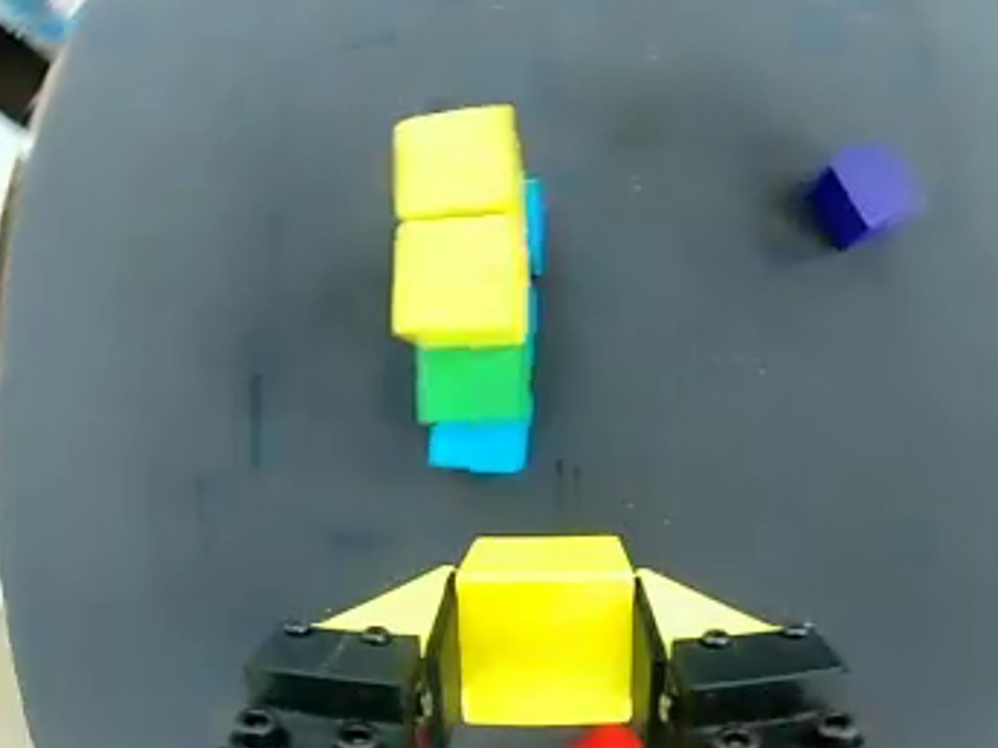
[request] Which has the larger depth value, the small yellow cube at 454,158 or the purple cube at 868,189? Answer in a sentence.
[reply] The purple cube lies farther out.
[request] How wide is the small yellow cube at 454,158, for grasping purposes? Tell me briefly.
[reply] roughly 1.4 in
